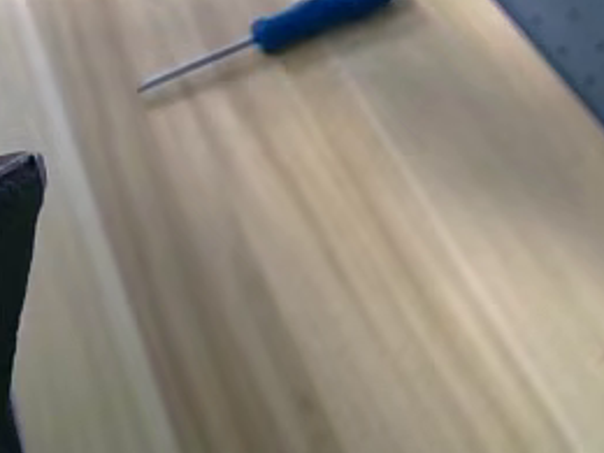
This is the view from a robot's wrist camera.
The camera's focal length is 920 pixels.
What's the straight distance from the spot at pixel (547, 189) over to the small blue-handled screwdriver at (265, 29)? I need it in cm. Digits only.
16.3
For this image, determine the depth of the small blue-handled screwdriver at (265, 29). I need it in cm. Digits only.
46.9
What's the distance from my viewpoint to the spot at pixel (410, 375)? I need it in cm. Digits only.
36.9
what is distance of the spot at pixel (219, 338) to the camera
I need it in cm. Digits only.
37.7
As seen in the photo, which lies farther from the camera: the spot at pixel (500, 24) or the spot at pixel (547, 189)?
spot at pixel (500, 24)
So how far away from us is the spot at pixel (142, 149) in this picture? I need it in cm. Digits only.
43.4
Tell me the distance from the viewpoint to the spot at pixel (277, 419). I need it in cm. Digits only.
35.7
